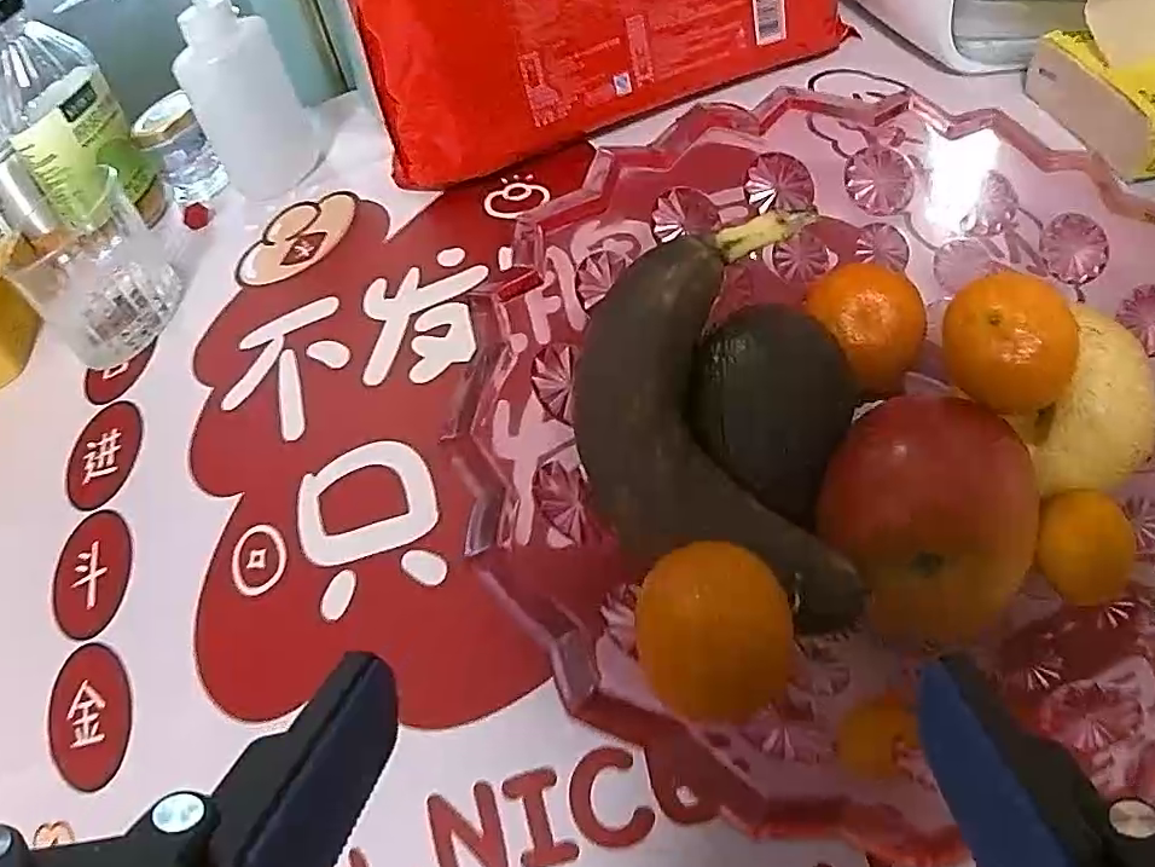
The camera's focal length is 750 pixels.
In a mirror-image copy of this picture, where would the small orange seen at column 1011, row 340 be relative to the bottle seen at column 232, row 73: right or left?
a. right b. left
Answer: b
Which way does the bottle seen at column 232, row 73 slide in the picture if it's pulled away from the small orange seen at column 1011, row 340, right or left?
a. right b. left
Answer: b
Sweeping a ruler's edge top-to-bottom across the picture, which object does it meet first, the large orange seen at column 715, row 613 or the small orange seen at column 1011, row 340?
a. the small orange b. the large orange
Answer: a
